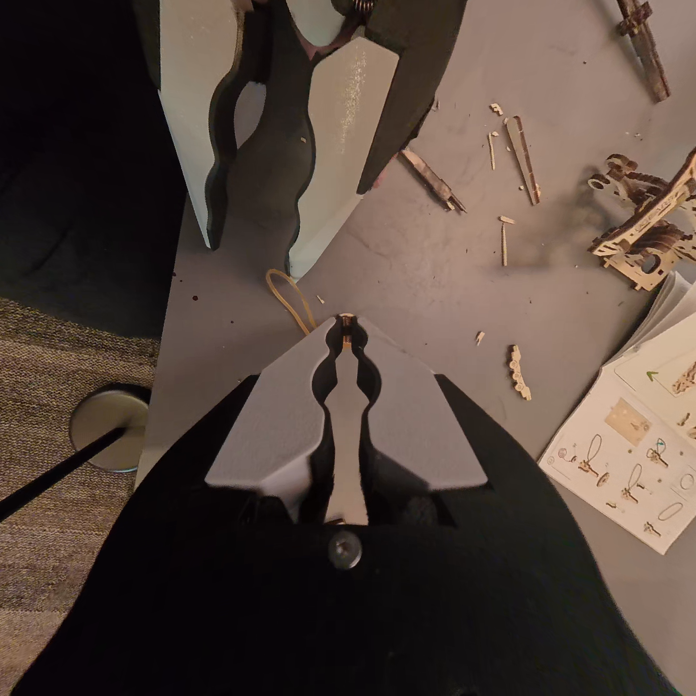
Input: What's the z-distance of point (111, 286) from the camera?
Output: Roughly 0.201 metres.
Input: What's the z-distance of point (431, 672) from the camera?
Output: Roughly 0.038 metres.
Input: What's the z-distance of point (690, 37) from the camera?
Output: Roughly 0.196 metres.
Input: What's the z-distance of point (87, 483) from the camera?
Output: Roughly 0.800 metres.
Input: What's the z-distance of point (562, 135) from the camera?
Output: Roughly 0.190 metres.
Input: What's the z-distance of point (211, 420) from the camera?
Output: Roughly 0.078 metres.
